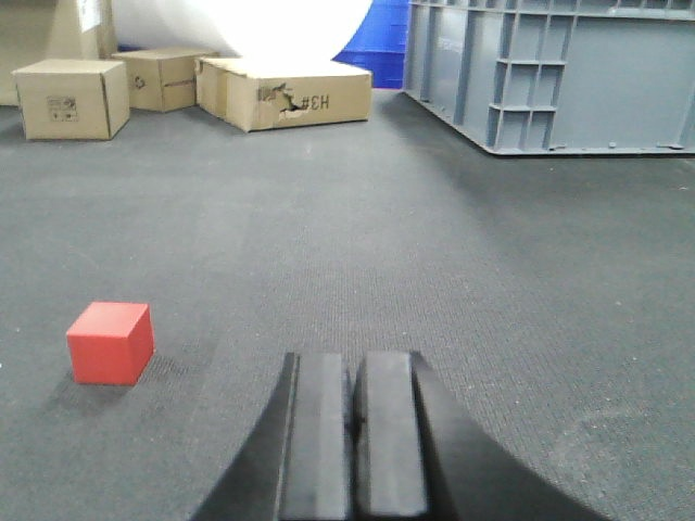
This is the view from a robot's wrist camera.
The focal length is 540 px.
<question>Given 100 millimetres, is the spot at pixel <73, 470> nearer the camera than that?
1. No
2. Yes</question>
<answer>1.</answer>
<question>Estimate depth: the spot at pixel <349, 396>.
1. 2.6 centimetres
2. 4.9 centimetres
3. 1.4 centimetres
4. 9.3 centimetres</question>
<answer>4.</answer>
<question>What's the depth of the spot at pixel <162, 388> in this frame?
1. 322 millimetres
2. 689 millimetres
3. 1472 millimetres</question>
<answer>1.</answer>
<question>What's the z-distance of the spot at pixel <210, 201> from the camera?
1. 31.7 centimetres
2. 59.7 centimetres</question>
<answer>2.</answer>
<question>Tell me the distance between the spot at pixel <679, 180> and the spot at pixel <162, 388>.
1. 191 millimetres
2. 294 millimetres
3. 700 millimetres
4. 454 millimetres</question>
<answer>3.</answer>
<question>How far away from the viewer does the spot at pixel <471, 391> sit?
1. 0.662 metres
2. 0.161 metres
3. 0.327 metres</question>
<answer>3.</answer>
